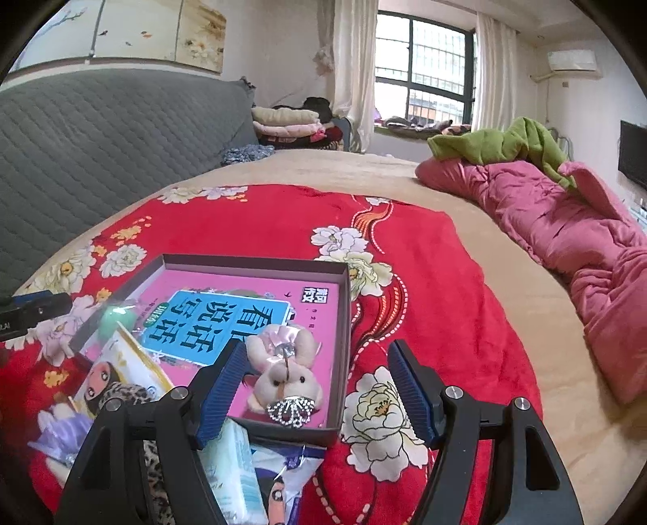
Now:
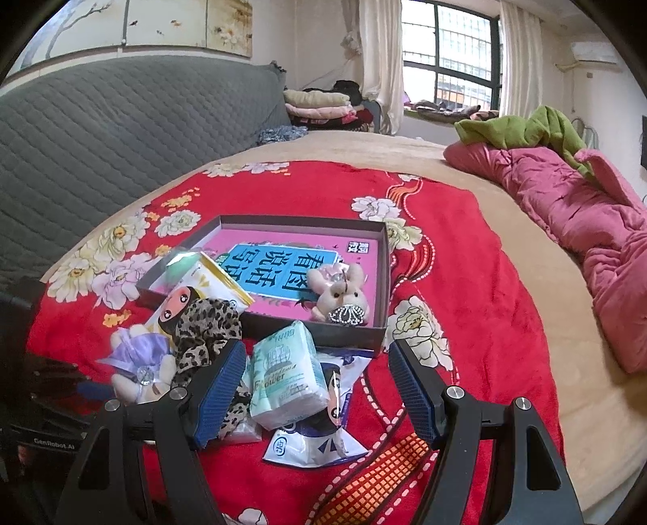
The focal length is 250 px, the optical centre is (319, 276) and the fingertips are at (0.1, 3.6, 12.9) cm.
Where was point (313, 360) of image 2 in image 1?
[244, 477]
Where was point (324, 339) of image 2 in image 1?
[265, 432]
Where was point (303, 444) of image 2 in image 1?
out of view
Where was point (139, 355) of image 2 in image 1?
[64, 443]
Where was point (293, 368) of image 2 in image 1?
[220, 488]
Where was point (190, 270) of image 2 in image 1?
[110, 340]
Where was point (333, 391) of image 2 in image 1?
[274, 505]
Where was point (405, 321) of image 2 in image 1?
[369, 403]
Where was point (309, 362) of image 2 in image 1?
[239, 480]
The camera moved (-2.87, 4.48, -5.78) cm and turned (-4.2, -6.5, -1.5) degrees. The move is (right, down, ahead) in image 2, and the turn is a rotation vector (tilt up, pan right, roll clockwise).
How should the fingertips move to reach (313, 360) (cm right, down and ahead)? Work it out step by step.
Same point in image 1: (244, 477)
Lens distortion: too large to triangulate
Depth ≈ 17.3 cm
Right of the camera ≈ -0.4 cm
Down from the camera ≈ 6.1 cm
From the fingertips = (right, down, depth) - fingertips = (-0.4, 6.1, 17.3) - (0.1, 3.6, 12.9) = (-0.5, 2.5, 4.4) cm
Between the fingers? no
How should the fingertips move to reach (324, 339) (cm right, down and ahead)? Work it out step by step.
Same point in image 1: (265, 432)
Lens distortion: too large to triangulate
Depth ≈ 21.8 cm
Right of the camera = (x - centre x) · depth / focal length = (324 - 319) · 21.8 / 250 = 0.4 cm
Down from the camera = (y - centre y) · depth / focal length = (339 - 276) · 21.8 / 250 = 5.5 cm
From the fingertips = (right, down, depth) - fingertips = (0.4, 5.5, 21.8) - (0.1, 3.6, 12.9) = (0.3, 1.9, 8.9) cm
Between the fingers? no
